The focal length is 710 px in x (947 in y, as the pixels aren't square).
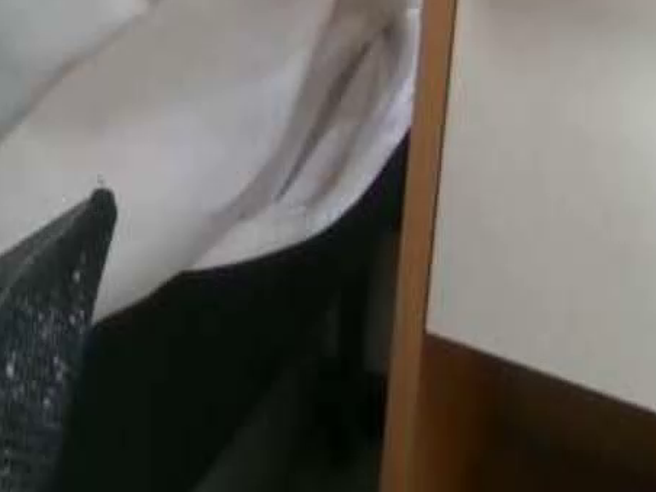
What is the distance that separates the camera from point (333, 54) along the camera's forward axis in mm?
353

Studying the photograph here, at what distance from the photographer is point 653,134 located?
25.1 cm

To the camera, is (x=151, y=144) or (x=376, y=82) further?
(x=376, y=82)

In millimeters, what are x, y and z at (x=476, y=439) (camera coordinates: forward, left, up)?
(533, -111, -106)

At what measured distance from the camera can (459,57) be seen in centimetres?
27.2

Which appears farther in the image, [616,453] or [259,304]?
[616,453]

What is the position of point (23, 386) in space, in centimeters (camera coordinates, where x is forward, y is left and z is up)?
(9.6, 4.0, -1.4)

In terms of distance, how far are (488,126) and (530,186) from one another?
24mm

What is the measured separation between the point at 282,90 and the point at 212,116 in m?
0.051

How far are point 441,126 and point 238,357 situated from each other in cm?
14.4

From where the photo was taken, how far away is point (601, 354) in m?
0.280

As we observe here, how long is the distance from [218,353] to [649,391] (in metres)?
0.187

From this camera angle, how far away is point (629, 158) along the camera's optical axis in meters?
0.256

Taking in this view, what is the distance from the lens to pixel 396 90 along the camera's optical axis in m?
0.427

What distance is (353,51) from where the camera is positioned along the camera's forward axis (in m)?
0.381

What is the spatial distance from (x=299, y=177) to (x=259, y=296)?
0.063m

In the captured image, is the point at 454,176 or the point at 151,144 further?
the point at 454,176

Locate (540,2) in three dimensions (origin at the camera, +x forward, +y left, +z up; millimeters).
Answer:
(254, -79, 68)

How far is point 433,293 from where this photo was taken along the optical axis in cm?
30.4

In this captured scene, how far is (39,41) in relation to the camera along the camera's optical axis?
4.43 inches

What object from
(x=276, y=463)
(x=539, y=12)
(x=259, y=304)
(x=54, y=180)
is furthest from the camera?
(x=276, y=463)

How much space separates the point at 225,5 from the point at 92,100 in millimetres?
70

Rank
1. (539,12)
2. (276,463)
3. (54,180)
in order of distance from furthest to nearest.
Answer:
(276,463)
(539,12)
(54,180)
